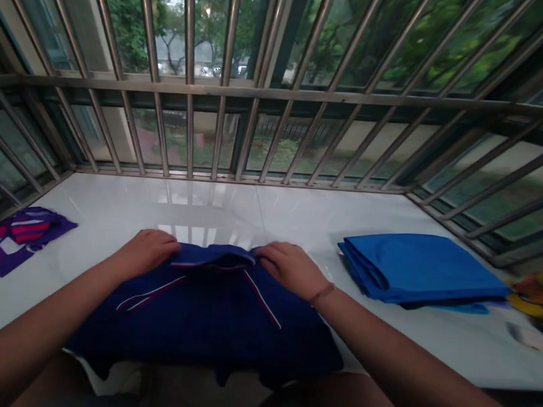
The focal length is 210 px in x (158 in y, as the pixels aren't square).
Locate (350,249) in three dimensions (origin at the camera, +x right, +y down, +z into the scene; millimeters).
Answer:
(189, 154, 623)

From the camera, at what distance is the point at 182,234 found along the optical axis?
118.3cm

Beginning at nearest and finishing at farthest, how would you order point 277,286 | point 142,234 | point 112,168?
point 142,234, point 277,286, point 112,168

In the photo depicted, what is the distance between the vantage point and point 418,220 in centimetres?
96.5

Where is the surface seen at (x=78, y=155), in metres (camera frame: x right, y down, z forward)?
(-0.811, -0.272, 0.676)

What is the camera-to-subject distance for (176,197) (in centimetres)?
91.6

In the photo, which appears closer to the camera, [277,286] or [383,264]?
[277,286]

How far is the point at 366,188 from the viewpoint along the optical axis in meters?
1.04

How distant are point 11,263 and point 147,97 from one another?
733 mm

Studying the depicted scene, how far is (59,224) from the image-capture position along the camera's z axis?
0.45 meters

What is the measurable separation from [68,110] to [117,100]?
0.16 metres

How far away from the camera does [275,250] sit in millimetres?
435

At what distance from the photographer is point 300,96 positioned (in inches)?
24.79

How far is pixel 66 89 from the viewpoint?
0.46 metres

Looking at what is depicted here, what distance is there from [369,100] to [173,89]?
55.9 cm

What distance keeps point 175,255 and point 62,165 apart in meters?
0.73

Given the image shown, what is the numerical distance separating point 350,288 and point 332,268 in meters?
0.07

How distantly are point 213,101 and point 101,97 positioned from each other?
1.259ft

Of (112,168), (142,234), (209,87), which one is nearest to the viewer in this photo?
(142,234)

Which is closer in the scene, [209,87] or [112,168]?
[209,87]

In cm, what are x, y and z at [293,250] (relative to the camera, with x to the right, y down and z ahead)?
(3.7, 12.4, 45.0)

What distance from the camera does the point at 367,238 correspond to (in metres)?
0.62
